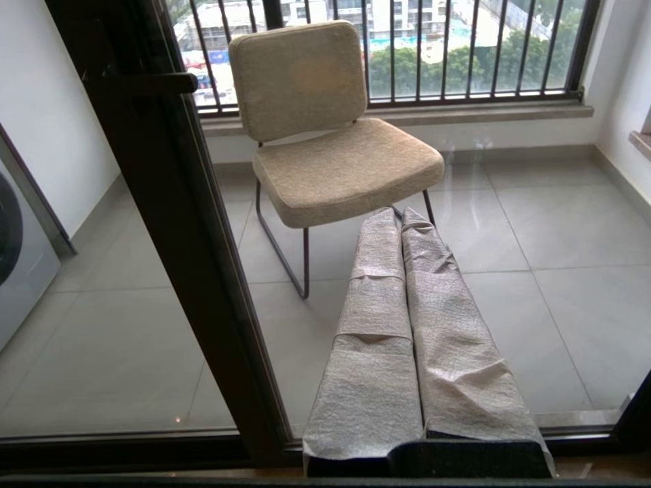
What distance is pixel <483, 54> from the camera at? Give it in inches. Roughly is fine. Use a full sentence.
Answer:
Relative to the camera, pixel <483, 54> sits at a depth of 80 in.
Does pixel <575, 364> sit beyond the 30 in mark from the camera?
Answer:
Yes
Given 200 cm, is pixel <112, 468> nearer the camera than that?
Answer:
Yes
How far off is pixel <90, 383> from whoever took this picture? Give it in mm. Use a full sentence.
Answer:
The distance from the camera to pixel <90, 383> is 1483 mm.
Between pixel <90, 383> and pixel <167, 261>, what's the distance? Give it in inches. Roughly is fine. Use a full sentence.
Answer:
Pixel <167, 261> lies at a distance from pixel <90, 383> of about 41 in.
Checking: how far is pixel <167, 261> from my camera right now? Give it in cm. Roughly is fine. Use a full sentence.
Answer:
The range from the camera to pixel <167, 261> is 68 cm.
